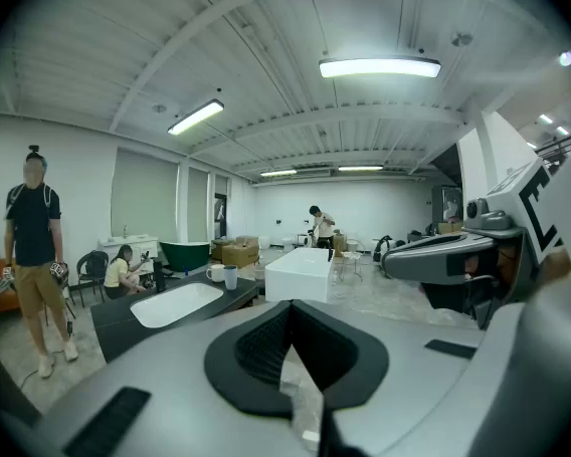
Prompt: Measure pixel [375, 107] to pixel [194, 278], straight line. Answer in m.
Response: about 3.01 m

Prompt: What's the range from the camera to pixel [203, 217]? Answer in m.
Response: about 4.16 m

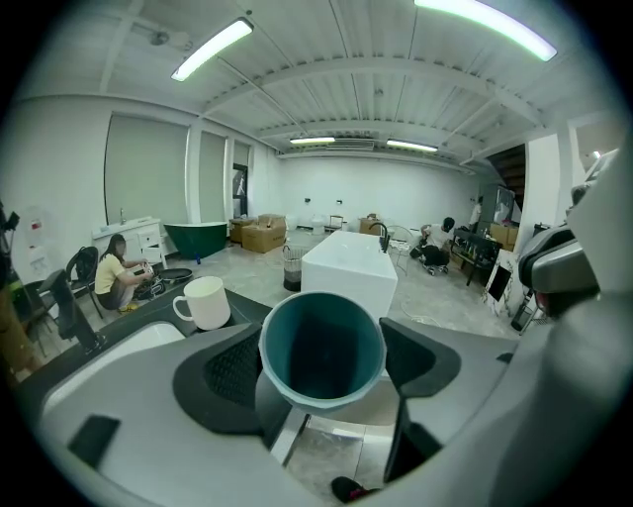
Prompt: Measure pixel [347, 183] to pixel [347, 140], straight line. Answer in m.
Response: about 1.41 m

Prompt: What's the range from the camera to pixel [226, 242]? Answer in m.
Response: about 3.28 m

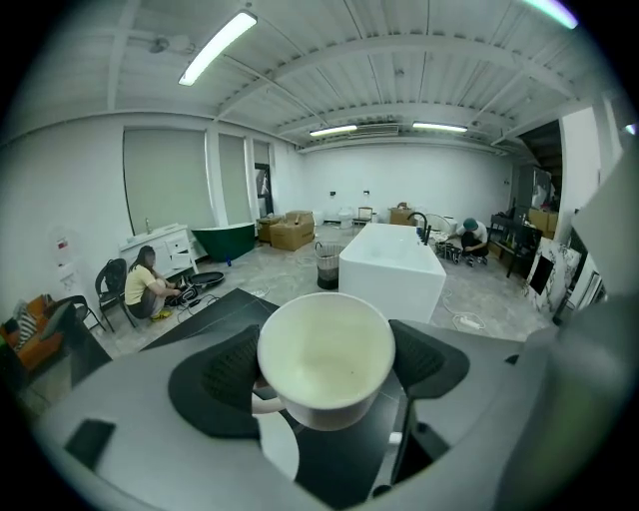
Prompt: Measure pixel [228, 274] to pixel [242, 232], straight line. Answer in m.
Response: about 0.93 m

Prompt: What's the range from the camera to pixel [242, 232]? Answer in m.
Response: about 2.62 m

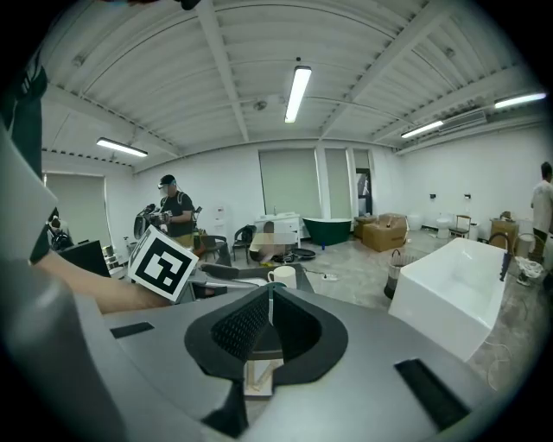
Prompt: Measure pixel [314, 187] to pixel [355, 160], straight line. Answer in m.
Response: about 1.74 m

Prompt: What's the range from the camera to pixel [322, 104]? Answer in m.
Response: about 1.91 m

